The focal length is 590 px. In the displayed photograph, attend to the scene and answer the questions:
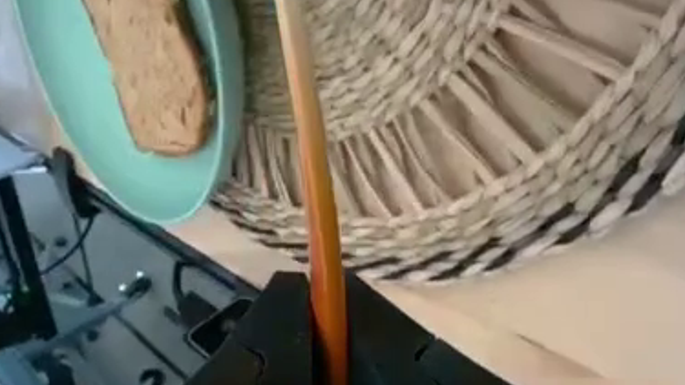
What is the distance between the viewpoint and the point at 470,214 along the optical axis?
210 millimetres

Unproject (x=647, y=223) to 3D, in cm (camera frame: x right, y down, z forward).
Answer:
(8.3, 0.8, 17.5)

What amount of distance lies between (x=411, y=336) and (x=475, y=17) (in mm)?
128

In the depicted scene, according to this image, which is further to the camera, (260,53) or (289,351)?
(260,53)

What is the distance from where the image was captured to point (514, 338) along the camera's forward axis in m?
0.220

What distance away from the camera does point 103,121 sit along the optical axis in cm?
33.9

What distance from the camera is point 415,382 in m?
0.067

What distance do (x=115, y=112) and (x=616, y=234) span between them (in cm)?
26.6

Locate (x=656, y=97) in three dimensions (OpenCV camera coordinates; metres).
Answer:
(0.078, -0.024, 0.160)

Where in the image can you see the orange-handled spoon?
(320, 203)

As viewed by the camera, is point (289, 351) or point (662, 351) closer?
point (289, 351)

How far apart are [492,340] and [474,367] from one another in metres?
0.165

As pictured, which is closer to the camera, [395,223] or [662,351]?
[662,351]

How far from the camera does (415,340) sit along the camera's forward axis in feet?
0.254

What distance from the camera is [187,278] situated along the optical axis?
382mm

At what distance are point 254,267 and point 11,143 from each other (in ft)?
1.089

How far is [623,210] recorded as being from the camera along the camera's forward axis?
175 mm

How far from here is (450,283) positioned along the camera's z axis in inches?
9.05
